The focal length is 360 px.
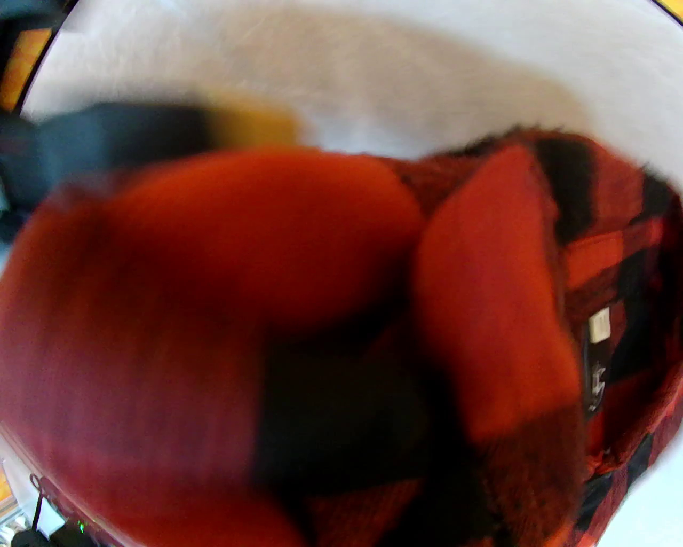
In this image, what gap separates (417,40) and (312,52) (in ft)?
0.213

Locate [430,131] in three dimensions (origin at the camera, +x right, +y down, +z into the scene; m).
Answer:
(0.048, -0.087, 0.177)

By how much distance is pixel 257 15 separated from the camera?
187 millimetres

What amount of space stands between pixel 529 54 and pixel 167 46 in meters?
0.260

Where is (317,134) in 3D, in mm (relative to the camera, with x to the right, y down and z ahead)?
(-14, -88, 188)

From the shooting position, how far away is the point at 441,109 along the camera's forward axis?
175 millimetres

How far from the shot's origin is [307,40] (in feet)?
0.601

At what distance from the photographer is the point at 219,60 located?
19.4 centimetres

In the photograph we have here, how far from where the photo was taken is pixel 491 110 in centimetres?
17.0

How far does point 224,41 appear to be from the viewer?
0.632 feet

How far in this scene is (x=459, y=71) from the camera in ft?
0.559

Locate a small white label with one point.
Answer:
(600, 326)

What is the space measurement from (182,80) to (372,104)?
13.9 cm

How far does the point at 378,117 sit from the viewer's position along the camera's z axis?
7.14 inches

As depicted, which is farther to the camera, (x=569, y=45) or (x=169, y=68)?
(x=169, y=68)

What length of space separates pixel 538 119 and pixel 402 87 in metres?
0.082
